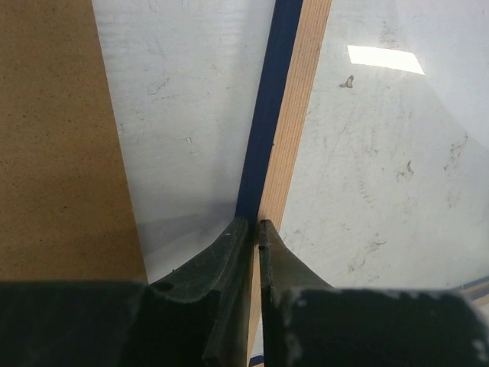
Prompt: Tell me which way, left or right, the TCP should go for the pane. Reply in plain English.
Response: Right for the pane.

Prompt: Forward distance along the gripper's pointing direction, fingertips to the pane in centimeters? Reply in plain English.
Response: Approximately 10.1 cm.

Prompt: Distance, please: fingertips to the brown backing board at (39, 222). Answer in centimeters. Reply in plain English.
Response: Looks like 8.2 cm.

